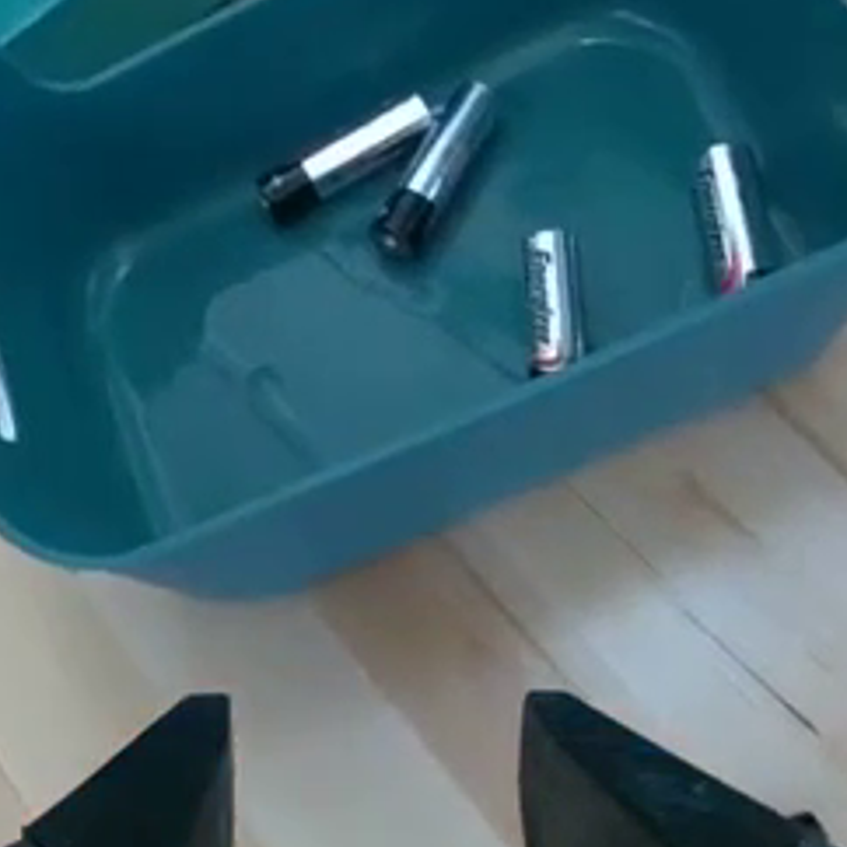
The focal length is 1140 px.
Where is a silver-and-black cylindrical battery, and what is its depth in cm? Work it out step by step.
Location: (421, 201)
Edges: (387, 254), (486, 89)
Span in the image = √((486 - 387)² + (254 - 89)²) = 192 px
Physical span ≈ 5.1 cm
Distance from the camera = focal length × physical span / span in the image = 1140 × 5.1 / 192 = 30.3 cm
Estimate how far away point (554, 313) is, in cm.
27.1
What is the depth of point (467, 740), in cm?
25.8
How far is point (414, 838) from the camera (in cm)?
25.4
